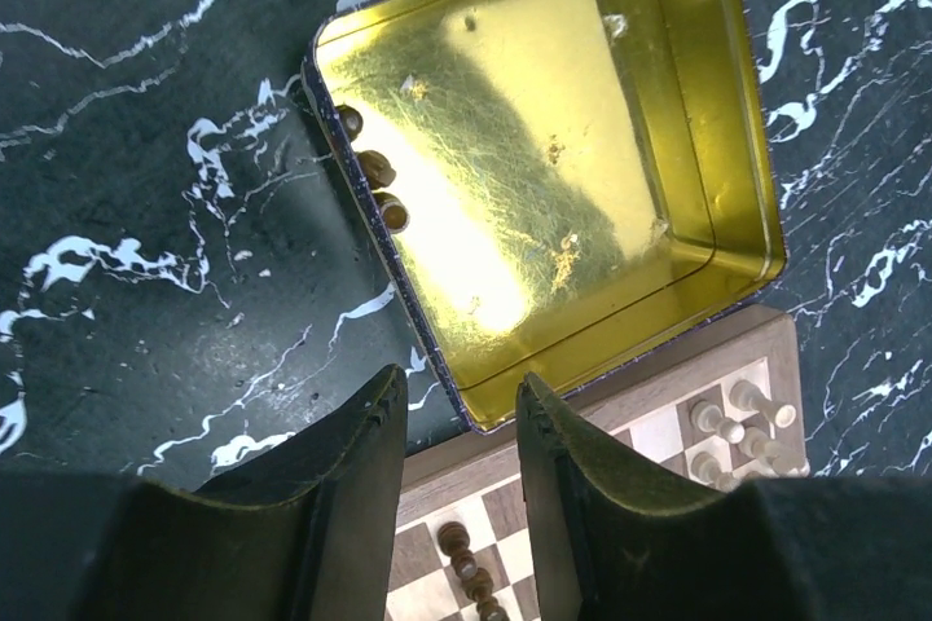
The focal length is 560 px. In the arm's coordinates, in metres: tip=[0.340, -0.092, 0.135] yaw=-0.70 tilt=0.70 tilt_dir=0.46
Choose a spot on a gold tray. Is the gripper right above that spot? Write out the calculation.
Gold tray: pixel (563, 123)
Where the gripper would land: (379, 294)
Gap right in the image ~ 0.088 m
Gap up in the image ~ 0.077 m
Image right, in the arm's axes = (cos(yaw), sin(yaw)) = (cos(-0.70), sin(-0.70)) = (0.765, -0.644)
Image up, in the arm's axes = (-sin(yaw), cos(yaw)) = (0.644, 0.765)
Move = gap right * image right + gap up * image up = 0.088 * (0.765, -0.644) + 0.077 * (0.644, 0.765) = (0.117, 0.002) m
Goal = tip + move = (0.340, -0.092) + (0.117, 0.002) = (0.457, -0.090) m
Length of the move = sqrt(0.117**2 + 0.002**2) = 0.117 m
Lined up (within 0.02 m)? 0.117 >= 0.02, so no
